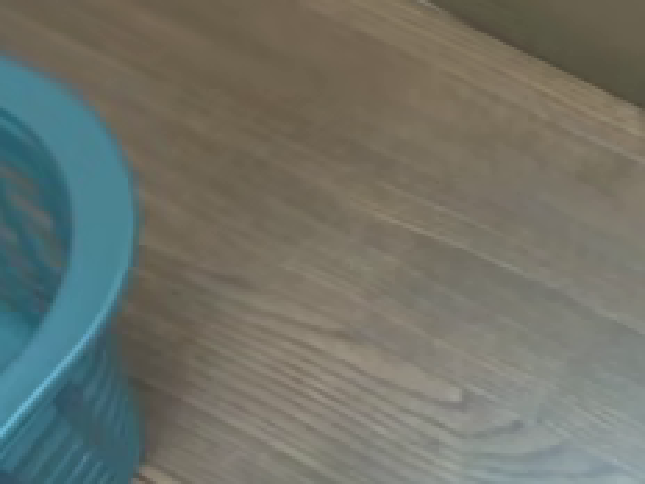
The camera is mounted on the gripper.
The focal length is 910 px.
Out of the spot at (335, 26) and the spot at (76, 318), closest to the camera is the spot at (76, 318).
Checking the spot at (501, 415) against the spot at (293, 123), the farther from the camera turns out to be the spot at (293, 123).
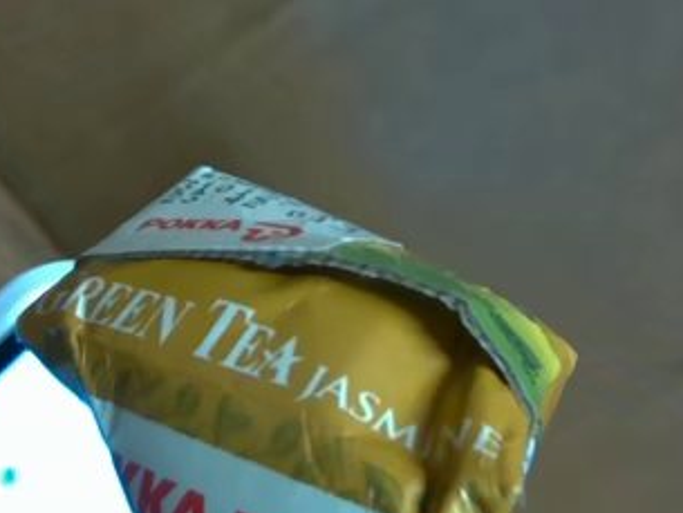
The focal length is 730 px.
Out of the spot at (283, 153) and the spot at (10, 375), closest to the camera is the spot at (10, 375).
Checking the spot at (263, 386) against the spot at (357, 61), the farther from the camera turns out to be the spot at (357, 61).
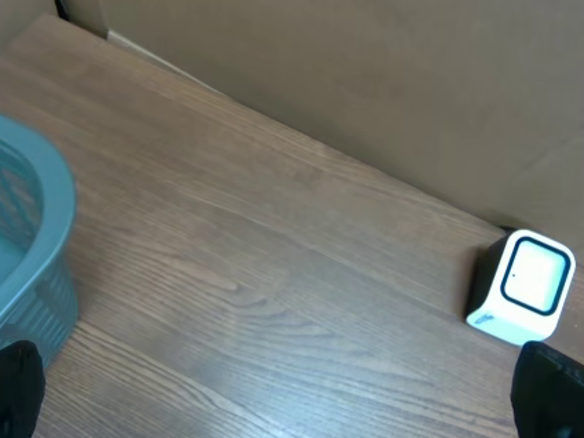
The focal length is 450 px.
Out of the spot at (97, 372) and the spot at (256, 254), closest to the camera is the spot at (97, 372).
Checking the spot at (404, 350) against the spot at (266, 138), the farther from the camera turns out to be the spot at (266, 138).
